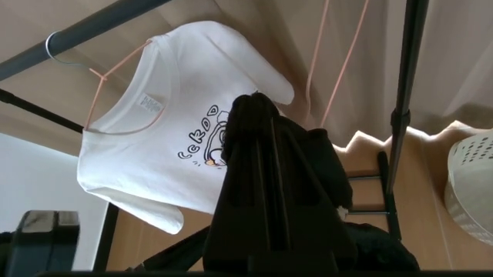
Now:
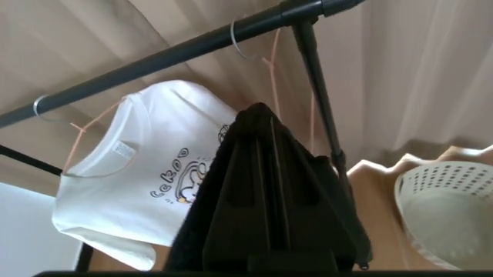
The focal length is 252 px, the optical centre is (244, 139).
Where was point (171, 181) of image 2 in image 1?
[200, 141]
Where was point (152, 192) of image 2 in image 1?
[179, 153]
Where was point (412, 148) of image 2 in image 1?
[464, 115]
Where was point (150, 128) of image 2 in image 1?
[178, 79]
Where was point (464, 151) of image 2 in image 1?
out of view
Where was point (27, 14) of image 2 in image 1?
out of view
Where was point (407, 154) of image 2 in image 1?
[455, 121]
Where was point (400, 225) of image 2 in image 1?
[442, 198]
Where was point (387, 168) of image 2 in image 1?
[429, 136]
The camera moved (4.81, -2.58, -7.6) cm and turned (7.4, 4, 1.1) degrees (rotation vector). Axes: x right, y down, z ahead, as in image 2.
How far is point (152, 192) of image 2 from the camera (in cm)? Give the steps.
In image 1: (179, 153)
Lens distortion: small
Corrected for the turn = (179, 153) rotated by (-7.4, -4, -1.1) degrees = (159, 188)
Shift in x = 159 - 152 = 7 px, too small to triangulate
Depth by eye ≈ 67.7 cm
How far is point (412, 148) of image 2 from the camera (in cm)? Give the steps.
In image 1: (464, 115)
Lens distortion: small
Corrected for the turn = (464, 115) rotated by (-7.4, -4, -1.1) degrees = (434, 144)
Shift in x = 434 - 412 = 22 px
Pixels from centre = 434 - 244 = 190 px
Depth = (focal length × move right - pixels from centre × move ahead) / shift = (252 × 4.81 - 190 × (-7.6)) / 22 = (1212.12 - (-1444)) / 22 = 2656.12 / 22 = 120.7 cm
